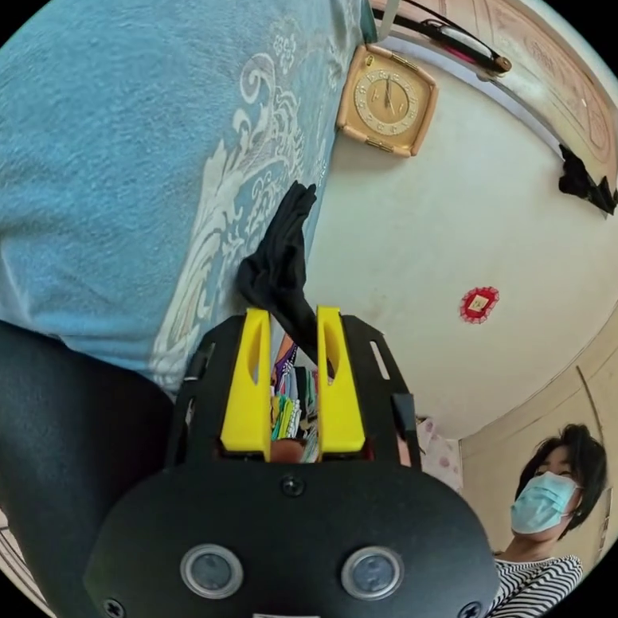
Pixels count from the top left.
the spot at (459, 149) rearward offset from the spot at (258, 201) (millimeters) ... 662
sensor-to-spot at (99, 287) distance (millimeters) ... 79
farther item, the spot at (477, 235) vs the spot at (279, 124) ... spot at (477, 235)
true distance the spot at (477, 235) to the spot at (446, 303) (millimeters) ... 619
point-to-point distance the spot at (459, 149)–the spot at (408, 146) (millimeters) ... 347
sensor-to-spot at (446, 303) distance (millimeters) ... 1667
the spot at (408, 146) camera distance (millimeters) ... 964
